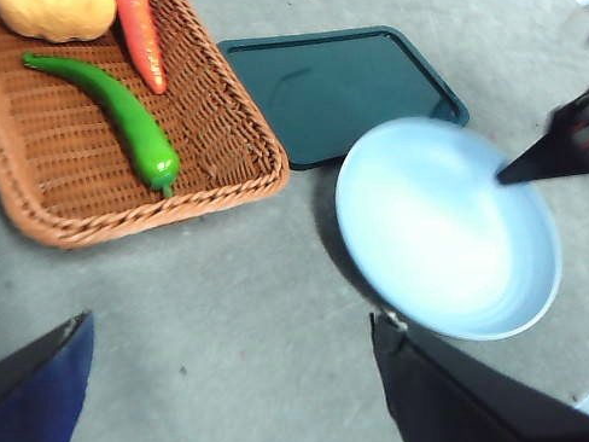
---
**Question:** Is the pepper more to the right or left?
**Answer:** left

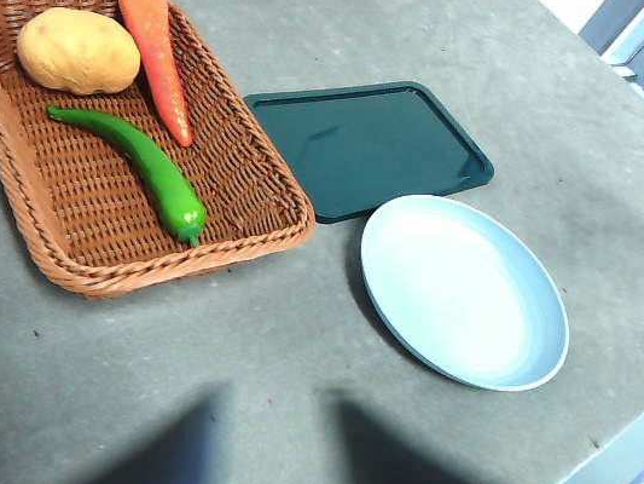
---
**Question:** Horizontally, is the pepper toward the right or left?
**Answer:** left

